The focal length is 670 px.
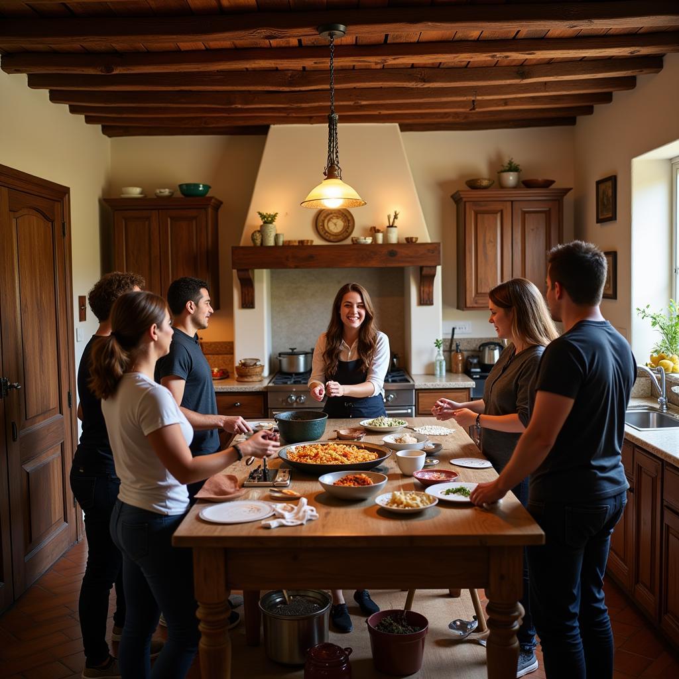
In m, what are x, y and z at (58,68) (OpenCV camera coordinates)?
(-1.63, -1.57, 3.90)

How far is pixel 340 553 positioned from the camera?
2.05 meters

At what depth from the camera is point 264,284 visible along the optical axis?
565 centimetres

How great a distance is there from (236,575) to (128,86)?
3.41m

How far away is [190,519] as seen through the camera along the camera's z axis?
6.95ft

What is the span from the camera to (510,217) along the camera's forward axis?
549 centimetres

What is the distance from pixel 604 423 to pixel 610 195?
3292mm

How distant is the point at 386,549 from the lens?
2.05 metres

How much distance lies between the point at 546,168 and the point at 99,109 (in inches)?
144

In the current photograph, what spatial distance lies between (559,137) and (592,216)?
0.86 meters

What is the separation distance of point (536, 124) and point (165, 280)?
337cm

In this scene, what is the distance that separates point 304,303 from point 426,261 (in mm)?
1250

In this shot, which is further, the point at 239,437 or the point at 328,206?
the point at 328,206

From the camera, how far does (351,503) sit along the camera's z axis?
2.27 metres

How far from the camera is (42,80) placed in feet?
13.7

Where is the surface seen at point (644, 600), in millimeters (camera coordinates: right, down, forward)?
(1515, 1298, 3350)

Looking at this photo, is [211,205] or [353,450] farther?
[211,205]

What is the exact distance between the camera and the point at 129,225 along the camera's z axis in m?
5.49

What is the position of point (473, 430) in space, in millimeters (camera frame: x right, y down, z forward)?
(907, 619, 4570)

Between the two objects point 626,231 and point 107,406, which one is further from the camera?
point 626,231

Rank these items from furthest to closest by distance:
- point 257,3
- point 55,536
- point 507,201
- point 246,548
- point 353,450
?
point 507,201, point 55,536, point 257,3, point 353,450, point 246,548

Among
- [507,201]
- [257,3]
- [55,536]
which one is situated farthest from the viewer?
[507,201]

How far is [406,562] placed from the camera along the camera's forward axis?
2.04 meters
